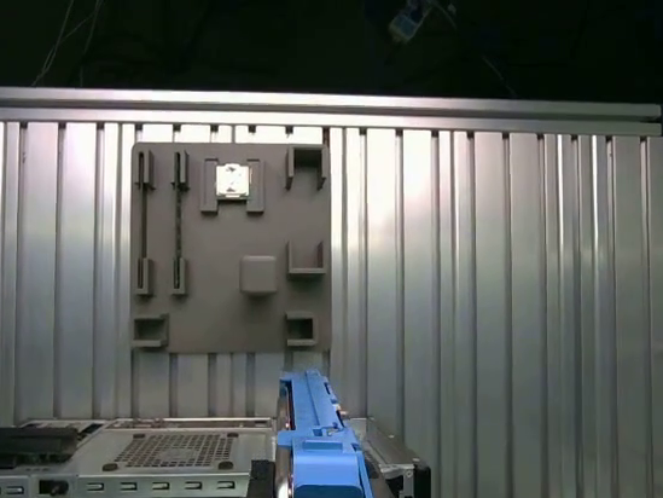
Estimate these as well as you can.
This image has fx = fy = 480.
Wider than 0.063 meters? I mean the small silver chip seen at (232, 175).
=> no
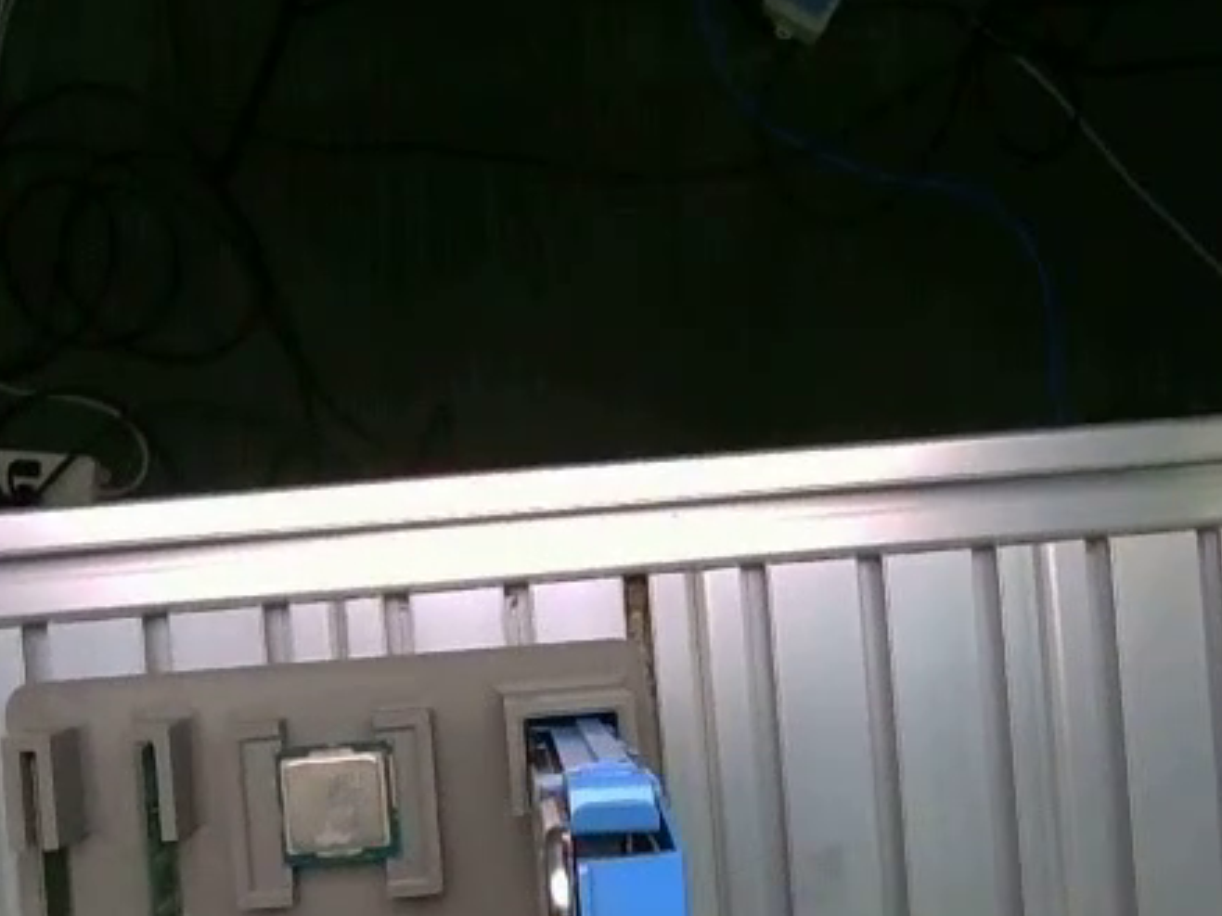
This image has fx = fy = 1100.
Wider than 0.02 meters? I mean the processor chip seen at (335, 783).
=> yes
